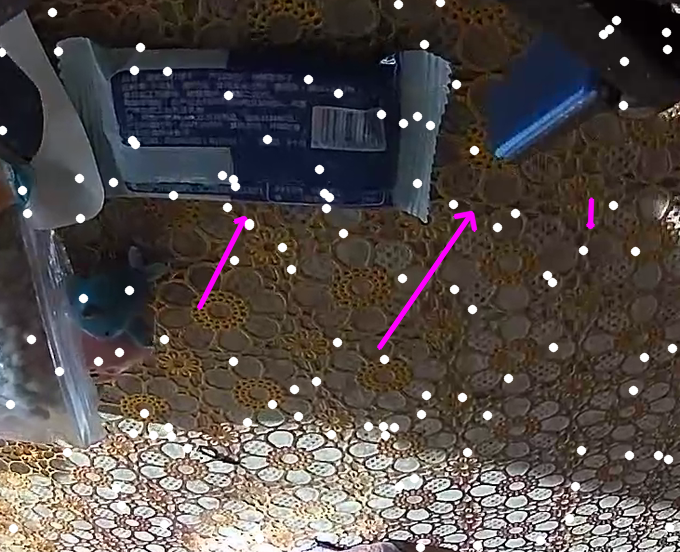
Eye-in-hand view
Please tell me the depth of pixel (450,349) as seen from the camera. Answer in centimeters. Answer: 25 centimeters
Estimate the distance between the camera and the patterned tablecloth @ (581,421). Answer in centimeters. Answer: 28 centimeters
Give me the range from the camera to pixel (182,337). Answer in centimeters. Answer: 24 centimeters
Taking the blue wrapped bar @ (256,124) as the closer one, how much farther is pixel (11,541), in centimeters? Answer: 19 centimeters
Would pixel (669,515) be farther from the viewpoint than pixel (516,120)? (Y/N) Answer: Y
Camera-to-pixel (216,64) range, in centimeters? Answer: 16 centimeters
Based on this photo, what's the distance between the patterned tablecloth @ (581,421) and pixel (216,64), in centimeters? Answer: 21 centimeters
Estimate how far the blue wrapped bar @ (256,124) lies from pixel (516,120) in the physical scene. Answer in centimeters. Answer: 7 centimeters
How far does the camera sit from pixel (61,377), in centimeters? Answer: 19 centimeters
